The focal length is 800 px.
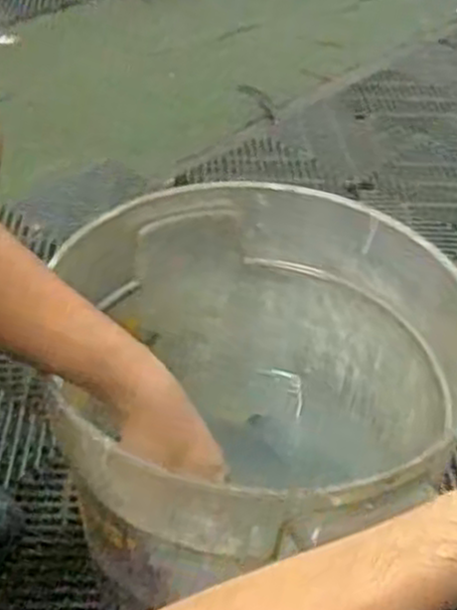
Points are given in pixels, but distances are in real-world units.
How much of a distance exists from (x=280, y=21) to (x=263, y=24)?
0.07m

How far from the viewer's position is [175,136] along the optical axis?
1350 millimetres

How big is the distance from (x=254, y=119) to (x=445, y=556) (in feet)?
3.83

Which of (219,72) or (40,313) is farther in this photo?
(219,72)

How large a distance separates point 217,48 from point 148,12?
0.589ft

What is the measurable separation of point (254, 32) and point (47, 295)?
1347 mm

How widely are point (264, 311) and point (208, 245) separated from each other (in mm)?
86

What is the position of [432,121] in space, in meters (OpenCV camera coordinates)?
(0.369, -0.331, 1.423)

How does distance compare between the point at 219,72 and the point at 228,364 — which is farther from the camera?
the point at 219,72

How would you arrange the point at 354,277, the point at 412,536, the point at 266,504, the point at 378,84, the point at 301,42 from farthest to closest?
1. the point at 301,42
2. the point at 378,84
3. the point at 354,277
4. the point at 266,504
5. the point at 412,536

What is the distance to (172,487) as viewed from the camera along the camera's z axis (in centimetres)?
45.8

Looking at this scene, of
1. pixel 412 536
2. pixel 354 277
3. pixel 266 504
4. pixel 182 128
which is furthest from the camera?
pixel 182 128

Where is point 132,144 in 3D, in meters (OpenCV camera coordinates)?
(-0.160, -0.269, 1.346)

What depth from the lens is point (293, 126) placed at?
4.554 feet

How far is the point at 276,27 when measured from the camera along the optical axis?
1710mm

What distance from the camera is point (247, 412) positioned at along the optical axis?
764 millimetres

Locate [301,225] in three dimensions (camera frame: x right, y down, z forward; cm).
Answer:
(6.3, -6.8, 67.6)

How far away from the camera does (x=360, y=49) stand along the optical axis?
5.535 feet

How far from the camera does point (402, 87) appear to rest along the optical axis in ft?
4.88

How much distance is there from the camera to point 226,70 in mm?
1537

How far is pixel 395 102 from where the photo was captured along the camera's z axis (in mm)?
1459

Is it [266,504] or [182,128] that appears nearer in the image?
[266,504]

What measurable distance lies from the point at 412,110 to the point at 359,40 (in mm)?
356
